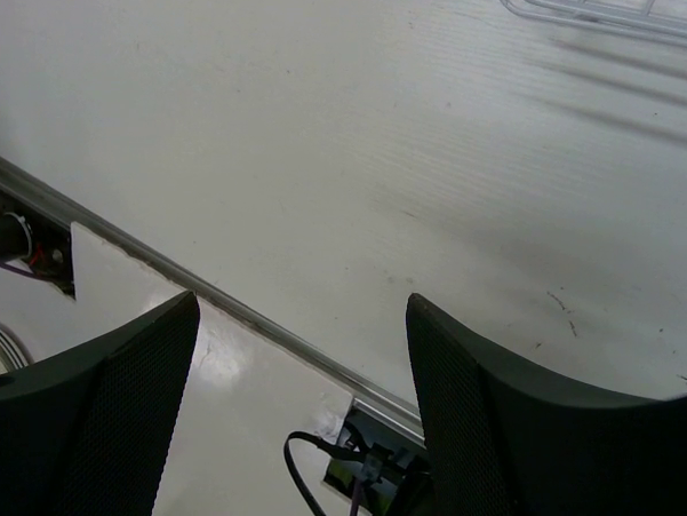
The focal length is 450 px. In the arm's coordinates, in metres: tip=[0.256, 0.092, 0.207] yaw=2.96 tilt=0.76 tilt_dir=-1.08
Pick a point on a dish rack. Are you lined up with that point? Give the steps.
Dish rack: at (637, 5)
Spot straight below the gripper: (457, 200)
Gap right in the image ≈ 0.083 m
Gap up in the image ≈ 0.113 m
Image right, in the arm's axes = (cos(yaw), sin(yaw)) = (cos(2.96), sin(2.96)) = (-0.984, 0.181)
Image up, in the arm's axes = (-sin(yaw), cos(yaw)) = (-0.181, -0.984)
Move = gap right × image right + gap up × image up = 0.083 × (-0.984, 0.181) + 0.113 × (-0.181, -0.984) = (-0.102, -0.096) m
New position = tip + move = (0.256, 0.092) + (-0.102, -0.096) = (0.154, -0.004) m
Length of the move = √((-0.102)² + (-0.096)²) = 0.140 m
Lined up (within 0.02 m)? 0.140 ≥ 0.02, so no
